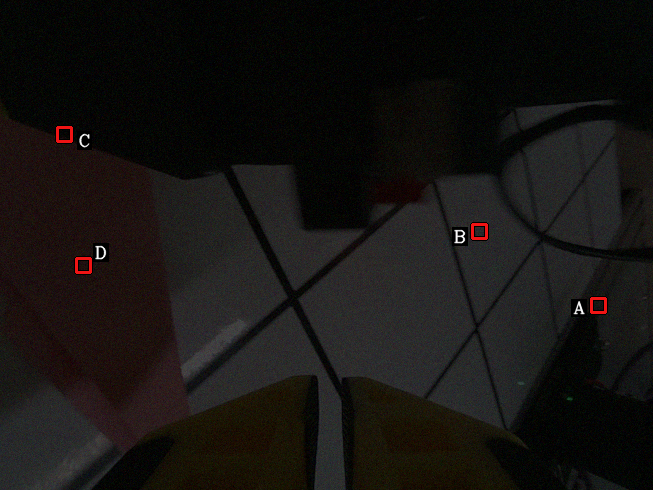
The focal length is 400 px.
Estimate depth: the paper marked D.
Approx. 0.106m.
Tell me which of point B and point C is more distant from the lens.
Point B.
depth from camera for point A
Approx. 0.397m.
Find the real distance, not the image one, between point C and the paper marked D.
Approx. 0.056m.
